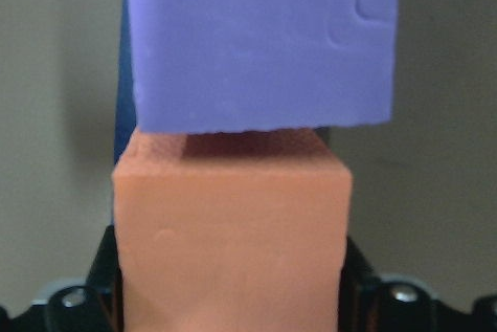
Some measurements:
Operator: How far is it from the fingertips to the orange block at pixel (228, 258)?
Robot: 0.037 meters
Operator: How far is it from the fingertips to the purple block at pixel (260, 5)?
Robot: 0.085 meters
